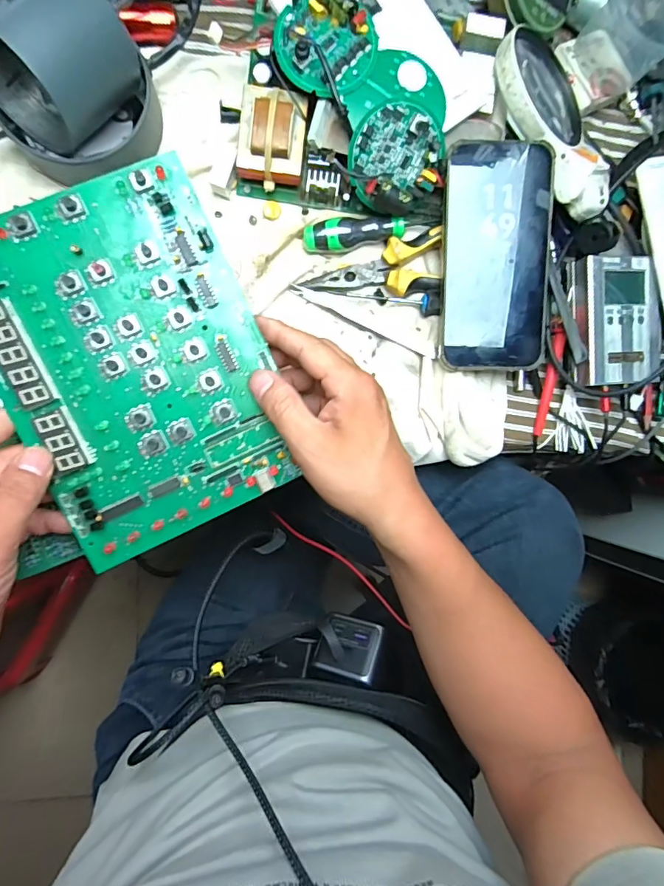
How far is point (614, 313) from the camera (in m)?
0.379
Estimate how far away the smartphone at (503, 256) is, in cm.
35.2
